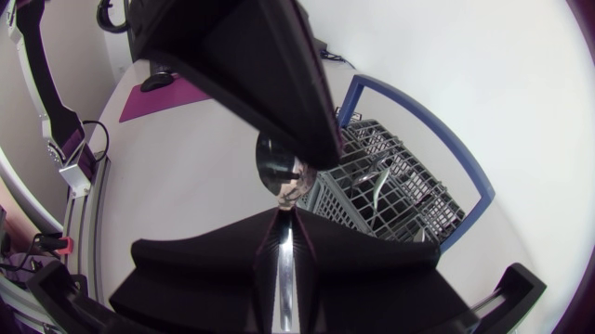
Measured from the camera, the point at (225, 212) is 31.6 cm away.
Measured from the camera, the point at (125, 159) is 36.7 cm away.
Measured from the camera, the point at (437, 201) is 21.4 cm away.
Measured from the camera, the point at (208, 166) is 38.0 cm away.
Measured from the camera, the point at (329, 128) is 7.4 cm away.
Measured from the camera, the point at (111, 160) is 35.9 cm away.
